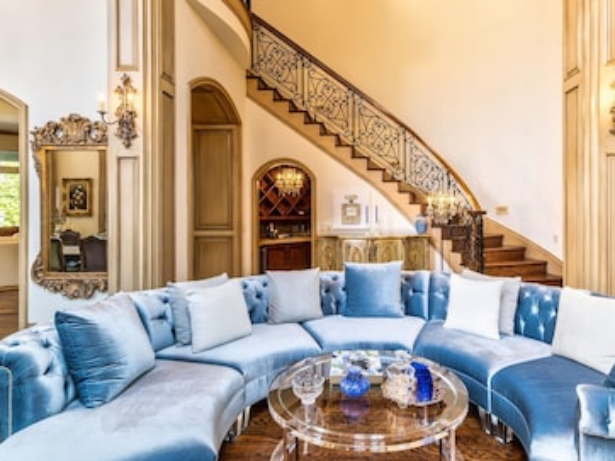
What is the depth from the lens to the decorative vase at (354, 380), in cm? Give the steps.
Opposite edges: (354, 366), (354, 398)
Actual span parallel to the image plane ≈ 17.8 cm
Span in the image = 398 - 366 = 32 px
Focal length ≈ 460 px
Depth = focal length × actual span / span in the image = 460 × 17.8 / 32 = 255.9 cm
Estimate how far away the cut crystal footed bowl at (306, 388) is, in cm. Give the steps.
Opposite edges: (307, 369), (307, 406)
Actual span parallel to the image plane ≈ 20.5 cm
Span in the image = 406 - 369 = 37 px
Depth = focal length × actual span / span in the image = 460 × 20.5 / 37 = 254.9 cm
